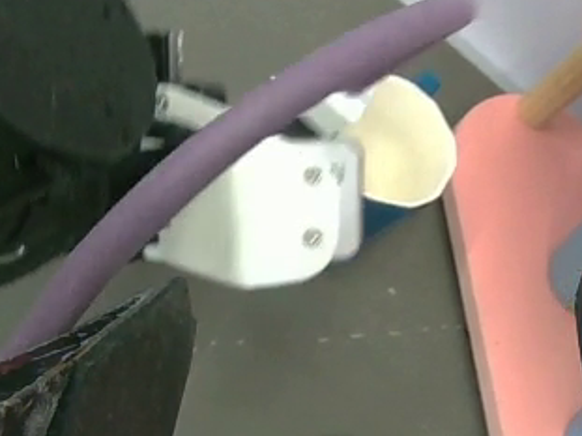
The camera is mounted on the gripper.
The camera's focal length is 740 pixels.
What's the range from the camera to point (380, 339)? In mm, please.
Around 471 millimetres.
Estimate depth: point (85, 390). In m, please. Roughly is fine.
Around 0.10 metres.
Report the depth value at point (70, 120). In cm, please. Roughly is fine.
Around 15 centimetres.
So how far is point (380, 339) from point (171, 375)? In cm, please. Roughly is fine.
Around 34 centimetres.
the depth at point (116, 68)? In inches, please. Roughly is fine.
Around 7 inches.
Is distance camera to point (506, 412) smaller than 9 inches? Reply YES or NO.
NO.
